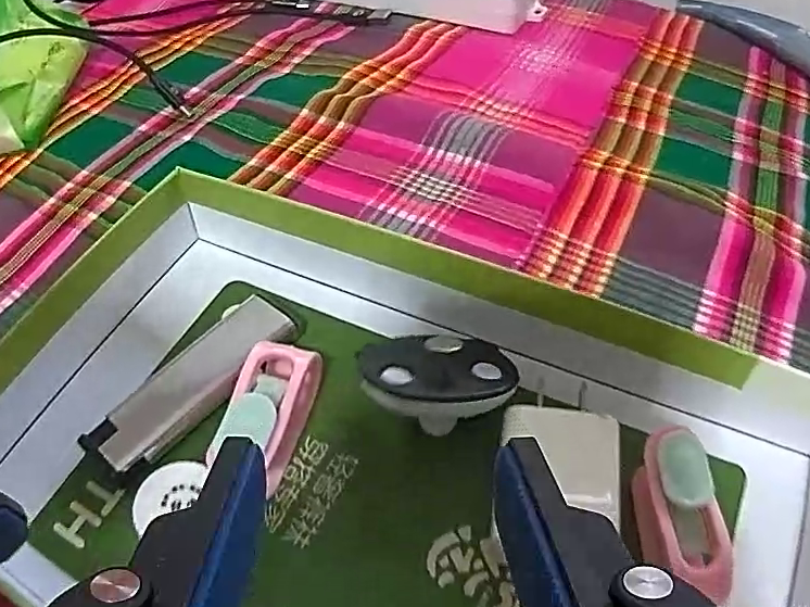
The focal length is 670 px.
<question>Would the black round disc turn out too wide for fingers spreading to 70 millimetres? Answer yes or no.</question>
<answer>No.</answer>
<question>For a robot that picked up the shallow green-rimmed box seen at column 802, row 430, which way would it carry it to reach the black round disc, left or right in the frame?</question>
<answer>Left.</answer>
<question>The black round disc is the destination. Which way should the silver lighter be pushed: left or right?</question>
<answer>Right.</answer>
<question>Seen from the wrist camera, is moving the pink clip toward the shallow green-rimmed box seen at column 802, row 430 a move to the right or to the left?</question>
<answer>Right.</answer>
